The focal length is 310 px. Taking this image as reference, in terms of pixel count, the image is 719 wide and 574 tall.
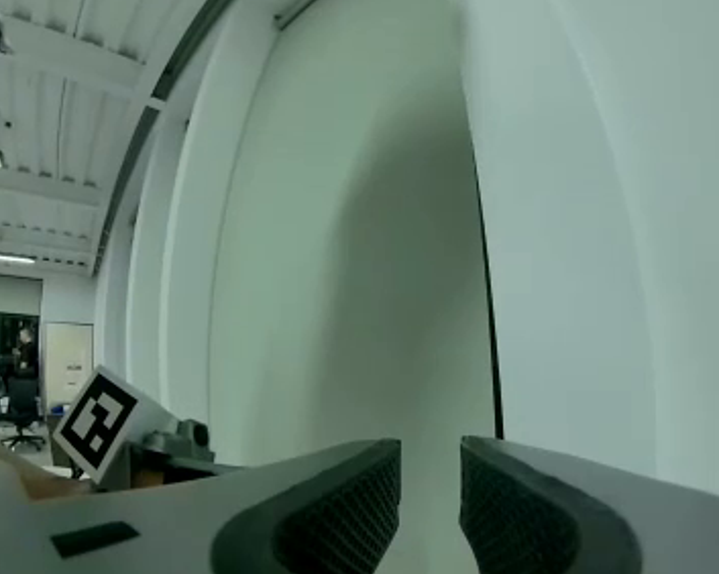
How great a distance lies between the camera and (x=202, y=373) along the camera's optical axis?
2.569 ft

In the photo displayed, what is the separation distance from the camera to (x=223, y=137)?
92.2cm

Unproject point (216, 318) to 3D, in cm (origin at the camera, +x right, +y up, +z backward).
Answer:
(-38.1, -8.2, -81.6)

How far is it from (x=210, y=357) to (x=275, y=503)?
841 mm

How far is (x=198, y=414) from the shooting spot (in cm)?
74.9

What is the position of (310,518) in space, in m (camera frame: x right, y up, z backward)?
(-0.014, -0.056, -0.066)

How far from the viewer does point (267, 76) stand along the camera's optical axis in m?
1.052

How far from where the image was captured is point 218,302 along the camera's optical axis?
2.700 ft

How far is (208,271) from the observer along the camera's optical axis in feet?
2.772

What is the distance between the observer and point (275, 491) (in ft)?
0.233

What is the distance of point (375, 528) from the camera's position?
0.092m

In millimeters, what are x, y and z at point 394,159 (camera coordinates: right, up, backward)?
(49, 199, -460)

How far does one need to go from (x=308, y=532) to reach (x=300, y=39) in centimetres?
132.8

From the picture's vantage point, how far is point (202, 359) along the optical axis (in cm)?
79.2
